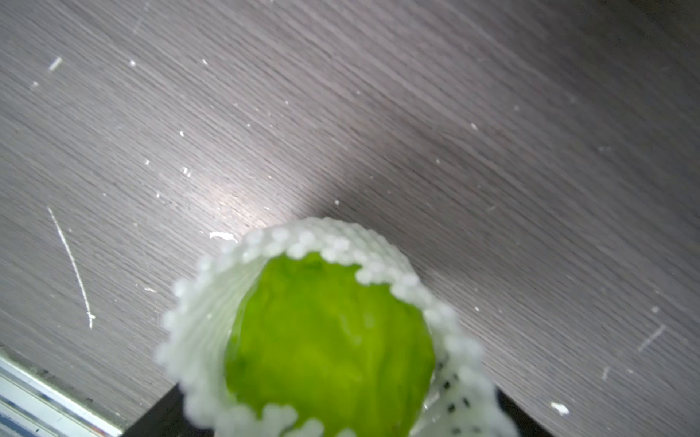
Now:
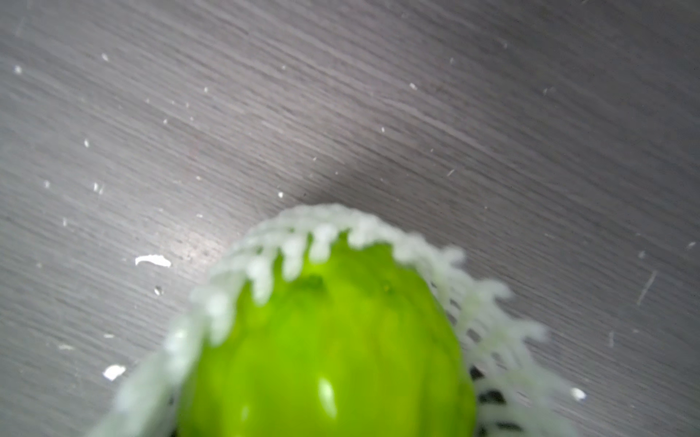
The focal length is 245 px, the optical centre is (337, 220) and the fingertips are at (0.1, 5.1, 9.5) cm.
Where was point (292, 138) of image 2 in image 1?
[355, 156]
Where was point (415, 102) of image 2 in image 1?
[473, 141]
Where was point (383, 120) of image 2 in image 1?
[439, 153]
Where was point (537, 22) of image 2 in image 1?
[611, 82]
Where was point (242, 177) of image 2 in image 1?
[307, 182]
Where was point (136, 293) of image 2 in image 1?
[207, 259]
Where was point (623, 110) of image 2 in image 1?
[676, 179]
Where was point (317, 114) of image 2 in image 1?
[380, 138]
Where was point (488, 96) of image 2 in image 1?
[544, 146]
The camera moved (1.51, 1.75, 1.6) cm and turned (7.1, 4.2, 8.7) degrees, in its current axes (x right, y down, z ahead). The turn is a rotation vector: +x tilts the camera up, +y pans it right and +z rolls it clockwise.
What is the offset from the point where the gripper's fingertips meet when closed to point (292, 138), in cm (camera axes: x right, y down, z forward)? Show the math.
In image 1: (355, 156)
Lens distortion: small
With the camera's turn undone = (355, 156) rotated by (-7.1, -4.2, -8.7) degrees = (329, 187)
Parallax in y = 187 - 138 = 49 px
Pixels from centre = 187 - 220 = -33 px
Depth = (focal length × move down - pixels from centre × move ahead) / parallax = (245 × 1.75 - (-33) × 1.6) / 49 = (428.75 - (-52.8)) / 49 = 481.55 / 49 = 9.8 cm
Right of the camera ≈ -1.8 cm
Down from the camera ≈ -3.1 cm
Offset = (right, down, depth) - fingertips = (-1.8, -3.1, 9.8) - (0.1, 5.1, 9.5) = (-1.9, -8.2, 0.3) cm
Between the fingers? no
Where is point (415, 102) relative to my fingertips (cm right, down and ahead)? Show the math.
In image 1: (473, 141)
Lens distortion: small
With the camera's turn undone = (473, 141) rotated by (-7.1, -4.2, -8.7) degrees = (436, 159)
Parallax in y = 159 - 102 = 57 px
Pixels from centre = 159 - 220 = -61 px
Depth = (focal length × move down - pixels from centre × move ahead) / parallax = (245 × 1.75 - (-61) × 1.6) / 57 = (428.75 - (-97.6)) / 57 = 526.35 / 57 = 9.2 cm
Right of the camera ≈ 3.0 cm
Down from the camera ≈ -4.2 cm
Offset = (right, down, depth) - fingertips = (3.0, -4.2, 9.2) - (0.1, 5.1, 9.5) = (2.9, -9.3, -0.3) cm
Between the fingers? no
